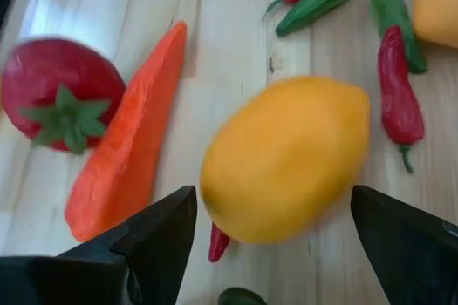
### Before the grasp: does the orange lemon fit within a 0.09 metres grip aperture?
Yes

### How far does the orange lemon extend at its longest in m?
About 0.080 metres

